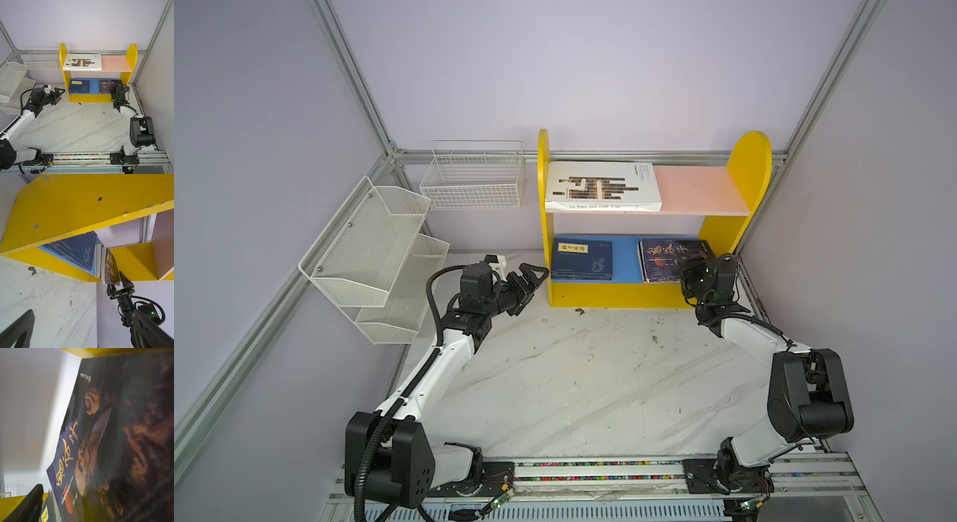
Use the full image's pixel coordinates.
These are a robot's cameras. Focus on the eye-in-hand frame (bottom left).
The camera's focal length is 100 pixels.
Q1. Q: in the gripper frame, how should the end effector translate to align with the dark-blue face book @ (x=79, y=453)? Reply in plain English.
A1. The move is 0.9 cm right and 1.0 cm up.

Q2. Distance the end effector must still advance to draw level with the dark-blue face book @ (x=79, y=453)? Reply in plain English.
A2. The dark-blue face book @ (x=79, y=453): 3.7 cm.

